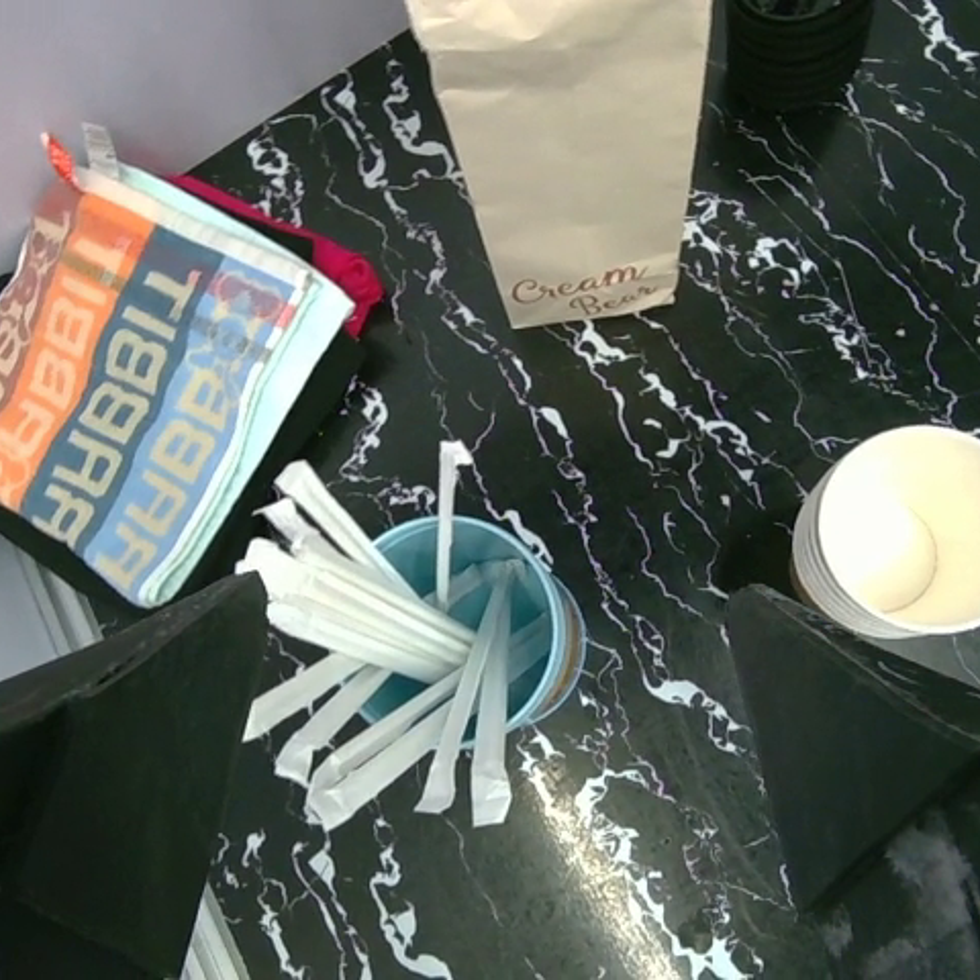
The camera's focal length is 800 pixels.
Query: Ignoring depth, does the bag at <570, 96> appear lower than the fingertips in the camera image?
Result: no
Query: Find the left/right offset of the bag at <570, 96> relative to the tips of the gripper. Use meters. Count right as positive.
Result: +0.025
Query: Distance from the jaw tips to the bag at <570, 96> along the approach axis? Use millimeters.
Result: 265
